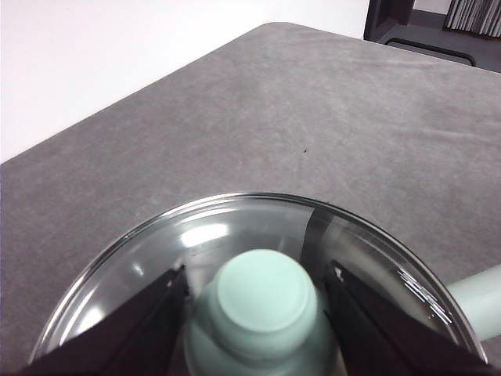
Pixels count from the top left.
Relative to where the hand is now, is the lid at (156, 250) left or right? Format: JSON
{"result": "left"}
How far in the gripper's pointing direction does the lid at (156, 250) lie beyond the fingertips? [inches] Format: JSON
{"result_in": 1.6}
